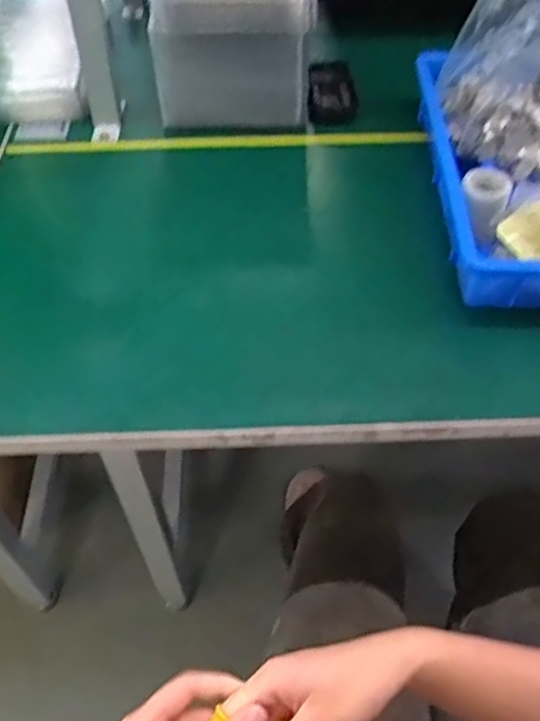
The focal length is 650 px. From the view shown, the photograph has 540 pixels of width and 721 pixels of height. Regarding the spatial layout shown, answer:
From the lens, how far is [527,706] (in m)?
0.40

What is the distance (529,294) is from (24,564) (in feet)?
2.83

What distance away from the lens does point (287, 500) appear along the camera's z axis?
1203mm

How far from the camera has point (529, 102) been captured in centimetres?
68.6

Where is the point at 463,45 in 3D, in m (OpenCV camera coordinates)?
(0.224, -0.363, 0.749)

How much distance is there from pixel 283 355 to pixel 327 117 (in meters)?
0.32

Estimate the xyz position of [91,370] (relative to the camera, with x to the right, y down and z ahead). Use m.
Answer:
(-0.208, 0.011, 0.755)

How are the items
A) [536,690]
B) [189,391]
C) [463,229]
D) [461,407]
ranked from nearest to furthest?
1. [536,690]
2. [463,229]
3. [461,407]
4. [189,391]

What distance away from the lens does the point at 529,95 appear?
2.234 feet

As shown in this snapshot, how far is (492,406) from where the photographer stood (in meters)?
0.63

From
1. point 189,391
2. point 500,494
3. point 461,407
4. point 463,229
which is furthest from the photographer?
point 500,494

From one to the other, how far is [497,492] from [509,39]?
2.702 feet

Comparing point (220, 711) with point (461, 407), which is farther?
point (461, 407)

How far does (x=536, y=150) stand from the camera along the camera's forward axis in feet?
2.14

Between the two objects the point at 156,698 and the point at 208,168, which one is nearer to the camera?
the point at 156,698

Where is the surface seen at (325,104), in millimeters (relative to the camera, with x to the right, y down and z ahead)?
(69, -318, 807)

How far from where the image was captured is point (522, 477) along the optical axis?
4.083ft

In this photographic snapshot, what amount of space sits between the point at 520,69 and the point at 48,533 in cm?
101.0

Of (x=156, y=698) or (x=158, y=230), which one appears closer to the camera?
(x=156, y=698)

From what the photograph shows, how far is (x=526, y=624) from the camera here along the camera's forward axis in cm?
62.8

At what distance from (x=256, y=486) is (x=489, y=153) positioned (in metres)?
0.73

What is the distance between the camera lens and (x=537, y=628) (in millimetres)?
623

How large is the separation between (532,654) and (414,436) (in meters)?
0.17
